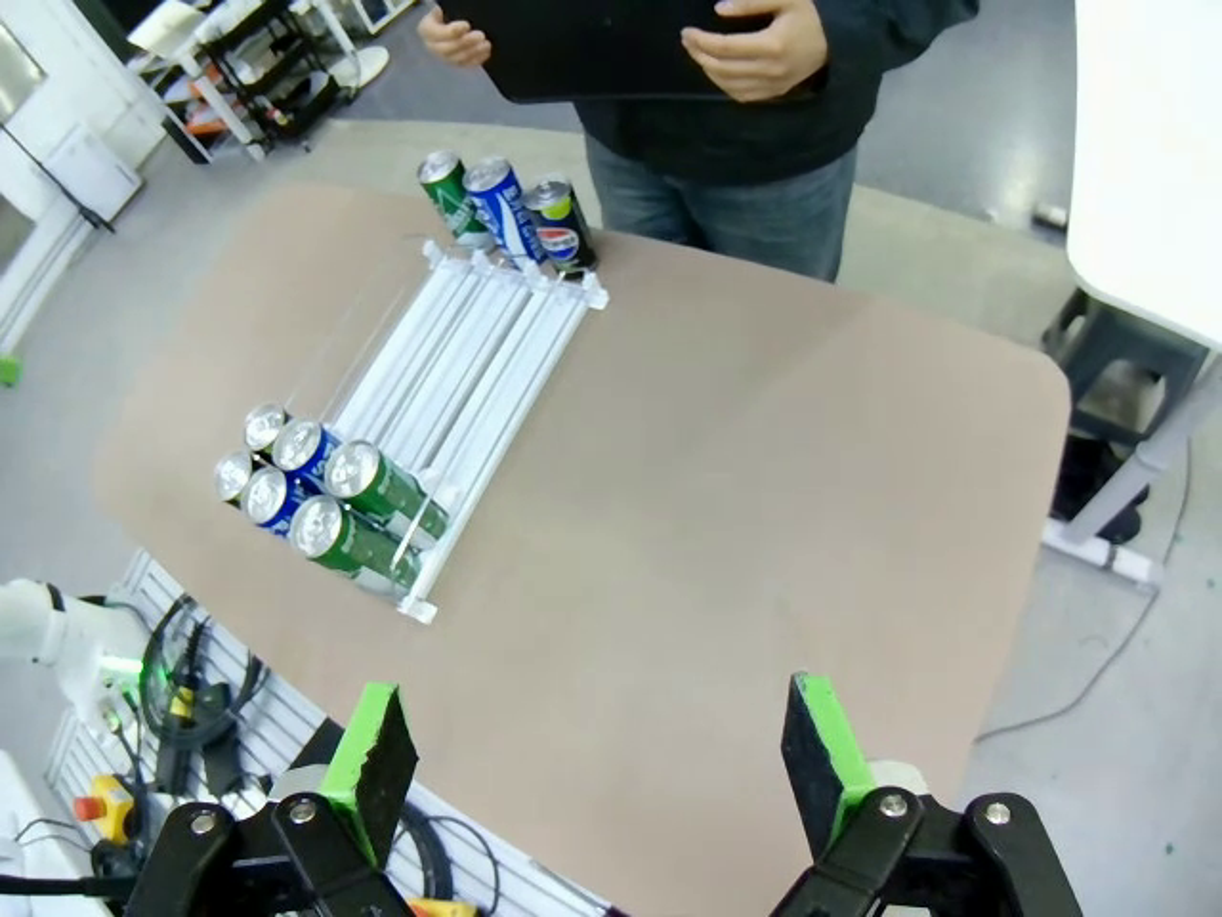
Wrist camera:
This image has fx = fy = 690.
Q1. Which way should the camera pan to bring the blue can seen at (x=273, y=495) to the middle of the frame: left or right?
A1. left

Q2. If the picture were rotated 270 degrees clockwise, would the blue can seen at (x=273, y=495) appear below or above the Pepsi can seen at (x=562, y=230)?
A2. below

